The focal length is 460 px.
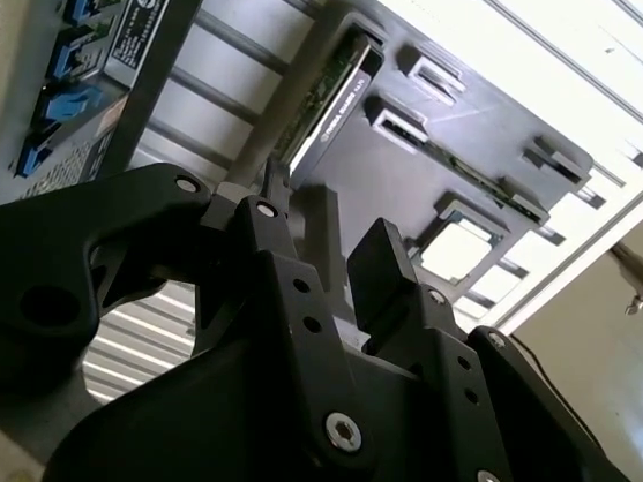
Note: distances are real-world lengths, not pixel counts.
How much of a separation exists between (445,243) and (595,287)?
1.460 metres

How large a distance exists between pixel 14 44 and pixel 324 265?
170 mm

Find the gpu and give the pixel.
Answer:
(334, 78)

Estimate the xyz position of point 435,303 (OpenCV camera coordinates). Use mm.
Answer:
(30, 16, 121)

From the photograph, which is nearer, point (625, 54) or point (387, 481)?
point (387, 481)

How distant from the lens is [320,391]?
0.067 meters

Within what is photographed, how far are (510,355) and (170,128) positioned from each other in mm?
269

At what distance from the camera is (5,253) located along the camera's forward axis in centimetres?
6.6

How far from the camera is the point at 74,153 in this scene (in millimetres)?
226

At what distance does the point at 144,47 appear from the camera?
26.0 cm

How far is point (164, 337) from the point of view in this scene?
1.372 ft

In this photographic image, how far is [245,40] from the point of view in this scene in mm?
278

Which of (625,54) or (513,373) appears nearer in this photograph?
(513,373)

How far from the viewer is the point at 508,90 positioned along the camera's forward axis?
29.7cm

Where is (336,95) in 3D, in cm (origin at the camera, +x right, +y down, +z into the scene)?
(0.7, -7.1, 22.0)

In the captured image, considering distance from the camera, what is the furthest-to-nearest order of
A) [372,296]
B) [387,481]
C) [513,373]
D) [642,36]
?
[642,36] → [372,296] → [513,373] → [387,481]

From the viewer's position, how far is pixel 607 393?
185.6 cm

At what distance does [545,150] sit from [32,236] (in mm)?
306
